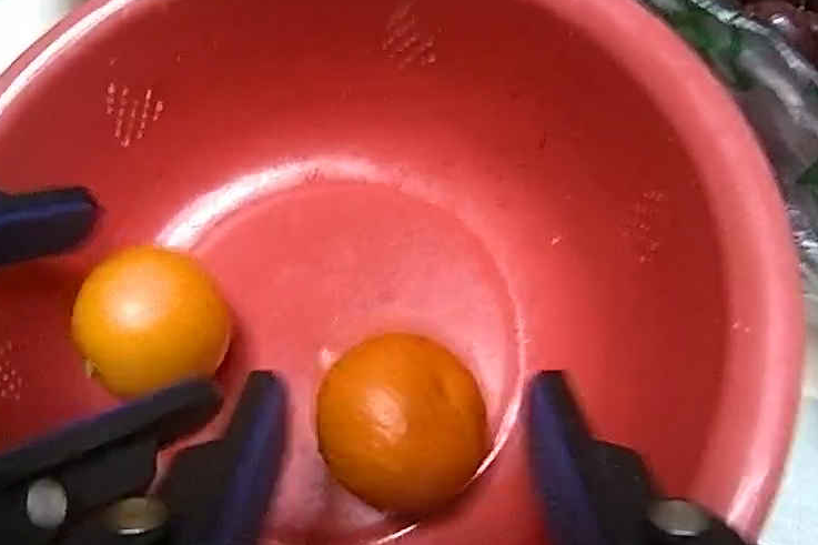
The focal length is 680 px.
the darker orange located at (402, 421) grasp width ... 4 cm
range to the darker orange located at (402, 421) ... 13 cm
